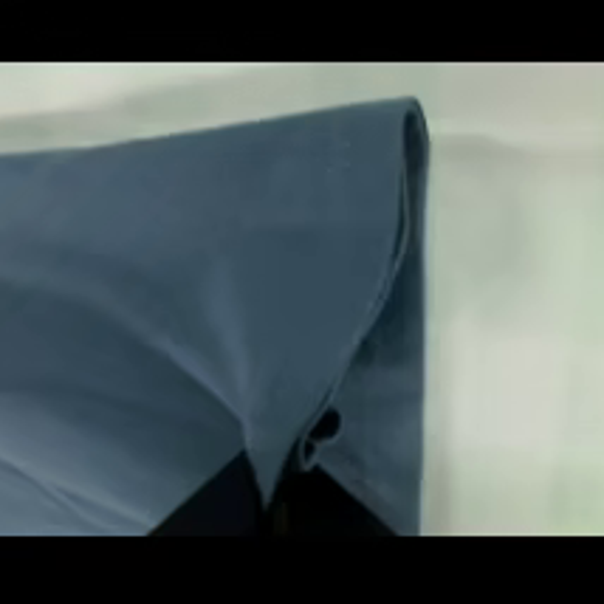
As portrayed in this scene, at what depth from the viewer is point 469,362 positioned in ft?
0.665

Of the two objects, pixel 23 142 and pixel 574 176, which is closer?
pixel 574 176

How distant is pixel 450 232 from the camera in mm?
195

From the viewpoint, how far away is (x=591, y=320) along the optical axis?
181 millimetres

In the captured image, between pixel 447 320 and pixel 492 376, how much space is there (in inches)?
0.88

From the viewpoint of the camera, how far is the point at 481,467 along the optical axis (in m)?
0.217

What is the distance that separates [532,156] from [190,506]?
12.4 cm

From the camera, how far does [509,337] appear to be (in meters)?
0.193

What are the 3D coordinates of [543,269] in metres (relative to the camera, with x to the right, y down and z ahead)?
(0.067, -0.009, 0.184)

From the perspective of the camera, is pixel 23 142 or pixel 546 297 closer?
pixel 546 297

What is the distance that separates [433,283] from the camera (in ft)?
0.668

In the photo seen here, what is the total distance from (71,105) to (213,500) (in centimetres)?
18.0

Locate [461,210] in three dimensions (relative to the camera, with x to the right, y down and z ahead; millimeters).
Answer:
(45, -26, 190)

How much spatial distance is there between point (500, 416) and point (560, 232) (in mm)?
59

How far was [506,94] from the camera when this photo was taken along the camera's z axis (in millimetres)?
176

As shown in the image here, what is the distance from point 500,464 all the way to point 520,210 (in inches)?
3.29

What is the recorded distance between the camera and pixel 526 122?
0.577ft

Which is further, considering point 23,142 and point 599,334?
point 23,142

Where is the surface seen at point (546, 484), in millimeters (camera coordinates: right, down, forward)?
(77, 57, 206)

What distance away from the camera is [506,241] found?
18.6 centimetres

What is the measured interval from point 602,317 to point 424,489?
0.090 metres
